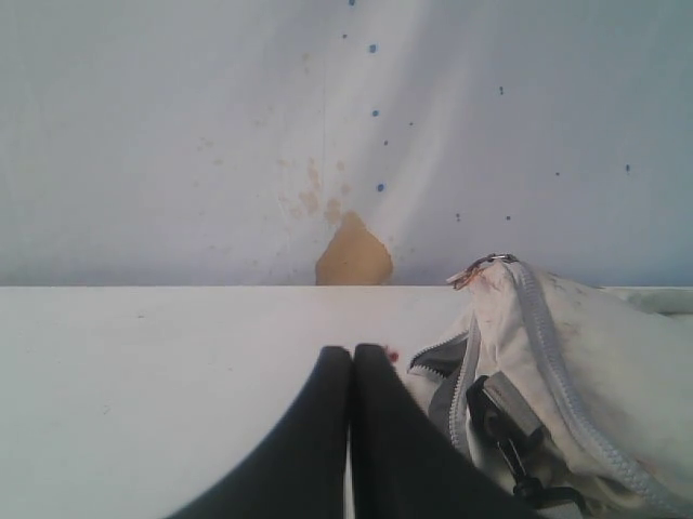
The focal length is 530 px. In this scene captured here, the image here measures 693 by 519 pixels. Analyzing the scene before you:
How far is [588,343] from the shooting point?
1.107 ft

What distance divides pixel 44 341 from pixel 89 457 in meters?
0.25

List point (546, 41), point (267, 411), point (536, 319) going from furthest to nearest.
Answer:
1. point (546, 41)
2. point (267, 411)
3. point (536, 319)

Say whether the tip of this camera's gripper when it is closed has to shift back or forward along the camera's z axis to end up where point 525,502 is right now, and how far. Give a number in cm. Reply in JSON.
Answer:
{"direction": "forward", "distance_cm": 16.0}

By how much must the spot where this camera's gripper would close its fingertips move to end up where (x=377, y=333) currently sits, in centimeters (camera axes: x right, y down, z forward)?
(3.8, 8.6, 52.2)

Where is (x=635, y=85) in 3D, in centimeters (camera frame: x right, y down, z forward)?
(38.1, -19.7, 70.6)

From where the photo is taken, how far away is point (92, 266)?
82.2cm

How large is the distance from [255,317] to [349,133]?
0.28 metres

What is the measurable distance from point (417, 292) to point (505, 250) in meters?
0.16

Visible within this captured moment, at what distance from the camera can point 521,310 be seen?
0.35 m

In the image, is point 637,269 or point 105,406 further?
point 637,269

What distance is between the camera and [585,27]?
2.227 feet

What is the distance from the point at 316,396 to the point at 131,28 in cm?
71.6

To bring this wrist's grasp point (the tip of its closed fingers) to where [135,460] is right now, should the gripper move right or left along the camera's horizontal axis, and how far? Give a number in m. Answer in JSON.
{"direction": "left", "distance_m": 0.171}

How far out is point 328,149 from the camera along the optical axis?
0.75 m

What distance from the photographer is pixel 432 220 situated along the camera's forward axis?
788 mm

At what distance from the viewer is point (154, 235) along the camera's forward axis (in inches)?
31.50

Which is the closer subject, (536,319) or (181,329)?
(536,319)

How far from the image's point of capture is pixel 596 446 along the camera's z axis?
0.28 meters

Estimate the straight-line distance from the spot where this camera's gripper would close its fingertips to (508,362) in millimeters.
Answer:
231

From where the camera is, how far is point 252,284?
2.695ft

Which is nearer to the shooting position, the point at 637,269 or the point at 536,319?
the point at 536,319

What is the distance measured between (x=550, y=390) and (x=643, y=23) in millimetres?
574

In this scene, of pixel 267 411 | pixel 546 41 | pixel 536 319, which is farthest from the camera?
pixel 546 41

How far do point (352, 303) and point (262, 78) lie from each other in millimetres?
326

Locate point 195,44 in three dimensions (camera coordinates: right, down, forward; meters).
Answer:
(-0.193, -0.247, 0.695)

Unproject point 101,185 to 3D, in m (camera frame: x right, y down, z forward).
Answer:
(-0.349, -0.072, 0.770)
